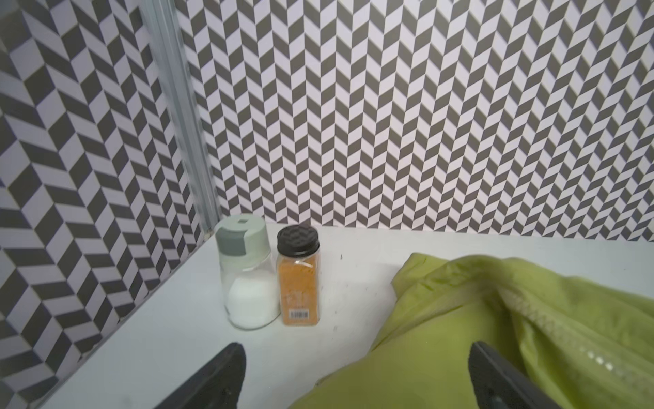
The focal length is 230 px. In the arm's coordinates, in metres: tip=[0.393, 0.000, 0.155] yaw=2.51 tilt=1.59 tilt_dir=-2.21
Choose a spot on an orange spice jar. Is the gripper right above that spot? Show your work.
Orange spice jar: pixel (298, 283)
Going straight down, the gripper lands: below the image
Gap right in the image: about -0.048 m
Gap up in the image: about 0.136 m
Image right, in the arm's axes = (cos(yaw), sin(yaw)) = (cos(2.51), sin(2.51)) = (-0.807, 0.590)
Image up, in the arm's axes = (-sin(yaw), cos(yaw)) = (-0.590, -0.807)
Move = gap right * image right + gap up * image up = -0.048 * (-0.807, 0.590) + 0.136 * (-0.590, -0.807) = (-0.042, -0.138) m
Target = tip + move = (0.393, 0.000) + (-0.042, -0.138) = (0.351, -0.138) m
Distance to move = sqrt((-0.042)^2 + (-0.138)^2) = 0.144 m
Lined up (within 0.02 m)? 0.144 >= 0.02, so no
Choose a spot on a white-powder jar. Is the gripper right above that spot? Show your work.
White-powder jar: pixel (248, 283)
Going straight down, the gripper lands: below the image
Gap right in the image: about -0.101 m
Gap up in the image: about 0.133 m
Image right, in the arm's axes = (cos(yaw), sin(yaw)) = (cos(2.51), sin(2.51)) = (-0.807, 0.590)
Image up, in the arm's axes = (-sin(yaw), cos(yaw)) = (-0.590, -0.807)
Move = gap right * image right + gap up * image up = -0.101 * (-0.807, 0.590) + 0.133 * (-0.590, -0.807) = (0.003, -0.167) m
Target = tip + move = (0.393, 0.000) + (0.003, -0.167) = (0.396, -0.167) m
Distance to move = sqrt(0.003^2 + (-0.167)^2) = 0.167 m
Lined up (within 0.02 m)? 0.167 >= 0.02, so no
